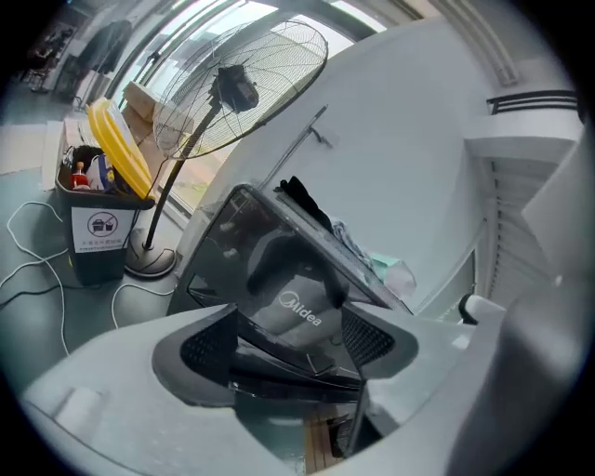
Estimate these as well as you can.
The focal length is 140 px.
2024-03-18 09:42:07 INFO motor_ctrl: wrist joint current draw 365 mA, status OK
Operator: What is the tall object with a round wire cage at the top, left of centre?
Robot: A standing fan
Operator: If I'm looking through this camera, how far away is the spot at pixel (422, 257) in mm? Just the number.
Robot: 1016
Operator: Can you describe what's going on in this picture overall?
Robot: This is a wide, round fisheye view of an indoor room, with a dark glossy Midea appliance in the middle and parts of a gripper at the bottom. On the left, a standing fan is near the windows, beside a dark bin with a yellow lid, and cables lie on the floor. A plain white wall fills much of the upper right.
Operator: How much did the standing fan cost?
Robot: I can't tell its price from the photo.
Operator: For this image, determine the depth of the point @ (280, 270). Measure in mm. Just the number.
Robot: 83
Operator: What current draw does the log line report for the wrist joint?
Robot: 365 mA
